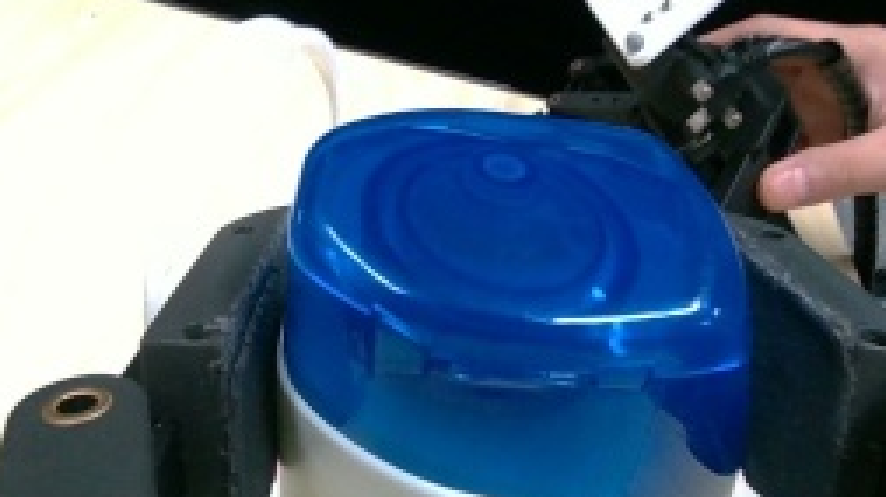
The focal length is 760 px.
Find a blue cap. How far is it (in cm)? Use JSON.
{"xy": [520, 316], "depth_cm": 7.1}
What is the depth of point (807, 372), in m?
0.079
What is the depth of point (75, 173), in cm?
32.7
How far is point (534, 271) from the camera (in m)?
0.076
